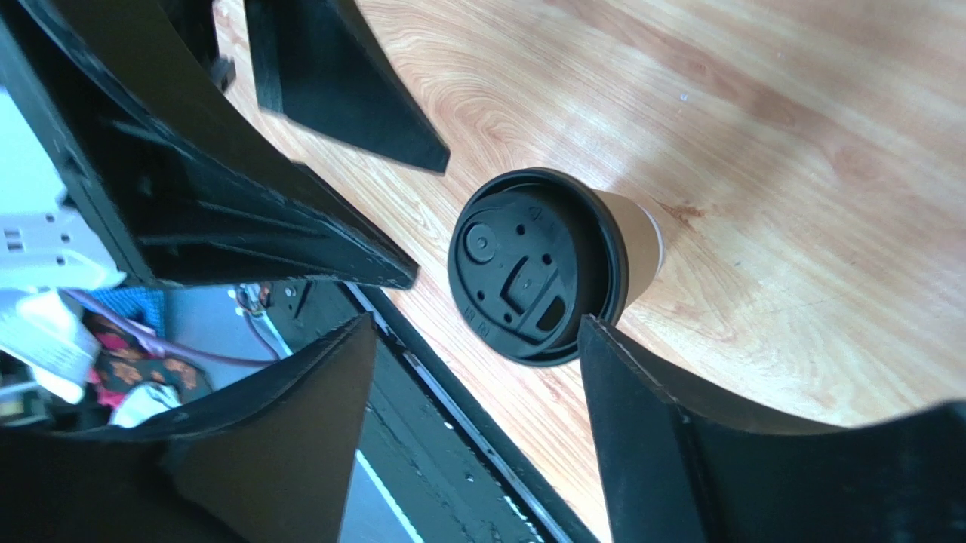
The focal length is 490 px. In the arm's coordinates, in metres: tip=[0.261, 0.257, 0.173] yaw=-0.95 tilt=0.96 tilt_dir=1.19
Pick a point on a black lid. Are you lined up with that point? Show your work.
Black lid: at (538, 257)
Spot straight below the gripper: (563, 298)
Error right in the picture ≈ -0.012 m
Error up in the picture ≈ 0.016 m
Picture right, in the arm's axes = (cos(yaw), sin(yaw)) = (cos(-0.95), sin(-0.95)) = (0.582, -0.813)
Picture up, in the arm's axes = (-sin(yaw), cos(yaw)) = (0.813, 0.582)
Move = error right × picture right + error up × picture up = -0.012 × (0.582, -0.813) + 0.016 × (0.813, 0.582) = (0.006, 0.019) m
Goal = tip + move = (0.261, 0.257) + (0.006, 0.019) = (0.267, 0.276) m
Distance to move = √(0.006² + 0.019²) = 0.01992 m
Lined up (within 0.02 m)? 0.01992 < 0.02, so yes
